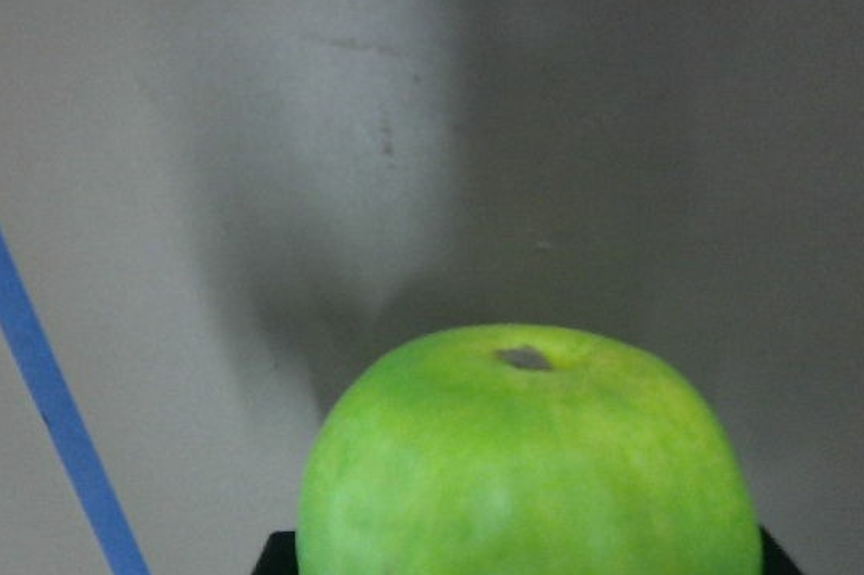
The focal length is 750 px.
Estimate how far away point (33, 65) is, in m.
0.15
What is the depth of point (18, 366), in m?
0.17
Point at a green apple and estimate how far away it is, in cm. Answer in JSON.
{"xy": [531, 506], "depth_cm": 11.3}
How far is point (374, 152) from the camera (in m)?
0.15
